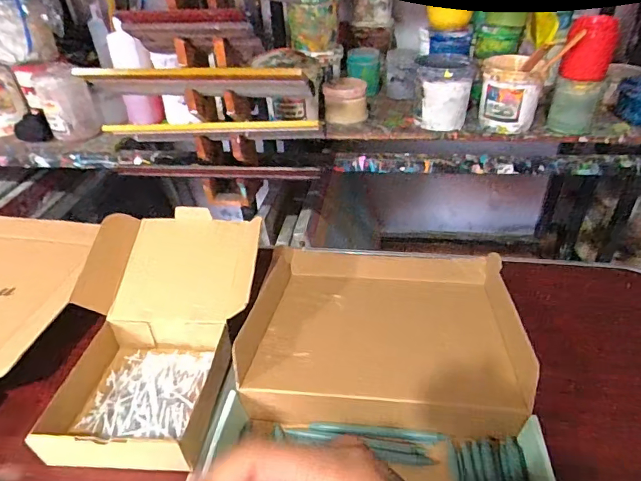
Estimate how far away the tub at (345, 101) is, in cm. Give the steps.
Edges: (346, 77), (346, 125)
Physical size: about 10.6 cm
Size in the image = 125 - 77 = 48 px
Focal length: about 450 px
Distance from the camera = focal length * physical size / size in the image = 450 * 10.6 / 48 = 99.4 cm
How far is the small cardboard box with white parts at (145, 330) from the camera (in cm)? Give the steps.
Edges: (190, 207), (105, 467)
Physical size: about 33.7 cm
Size in the image = sqrt((190 - 105)^2 + (467 - 207)^2) = 274 px
Distance from the camera = focal length * physical size / size in the image = 450 * 33.7 / 274 = 55.3 cm
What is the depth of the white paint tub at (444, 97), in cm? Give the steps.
Edges: (444, 53), (444, 131)
Physical size: about 16.4 cm
Size in the image = 131 - 53 = 78 px
Distance from the camera = focal length * physical size / size in the image = 450 * 16.4 / 78 = 94.6 cm
